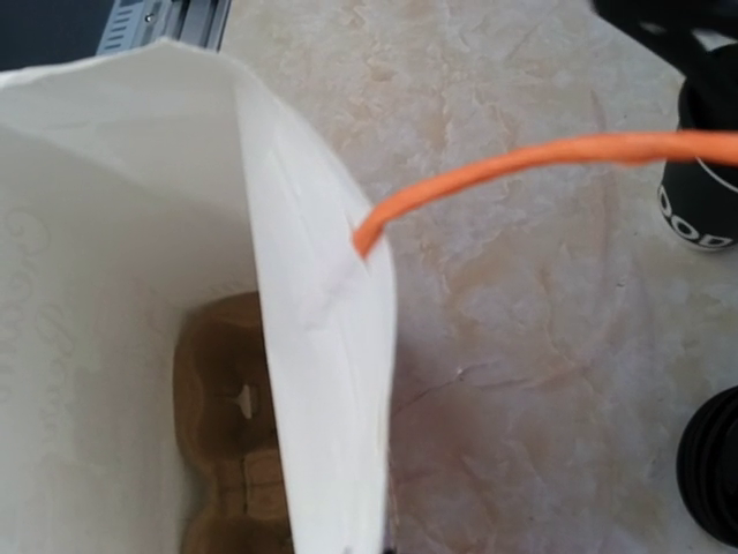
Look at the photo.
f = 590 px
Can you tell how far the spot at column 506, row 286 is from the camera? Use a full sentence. Looking through the camera, the spot at column 506, row 286 is about 361 millimeters away.
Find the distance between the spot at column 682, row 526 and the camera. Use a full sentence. The distance between the lens and the spot at column 682, row 526 is 293 millimeters.
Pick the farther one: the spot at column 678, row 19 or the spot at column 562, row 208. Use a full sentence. Between the spot at column 678, row 19 and the spot at column 562, row 208, the greater distance from the camera belongs to the spot at column 562, row 208.
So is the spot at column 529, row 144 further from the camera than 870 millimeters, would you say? No.
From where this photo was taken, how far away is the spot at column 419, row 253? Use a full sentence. From where the picture was taken, the spot at column 419, row 253 is about 379 millimeters away.
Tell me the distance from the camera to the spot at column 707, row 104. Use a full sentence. The spot at column 707, row 104 is at a depth of 238 millimeters.
